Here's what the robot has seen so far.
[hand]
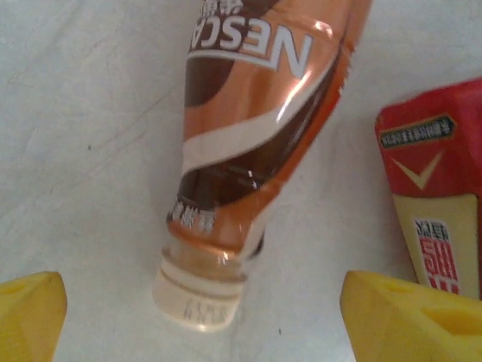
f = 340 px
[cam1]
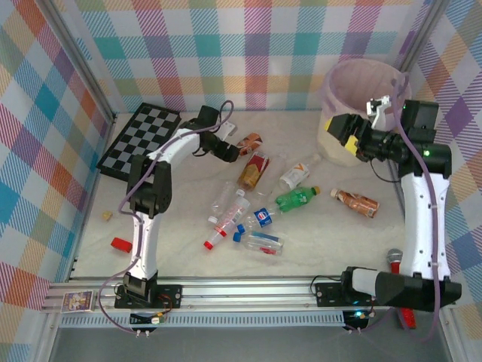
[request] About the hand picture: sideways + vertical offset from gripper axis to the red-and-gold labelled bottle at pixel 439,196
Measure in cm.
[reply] Move 8.2 centimeters right and 1.1 centimeters up.
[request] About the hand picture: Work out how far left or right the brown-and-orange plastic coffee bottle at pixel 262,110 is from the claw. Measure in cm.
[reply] 1.8 centimeters right or so.
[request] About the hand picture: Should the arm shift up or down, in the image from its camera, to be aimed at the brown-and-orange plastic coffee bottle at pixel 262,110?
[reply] Head up to aim at the brown-and-orange plastic coffee bottle at pixel 262,110.
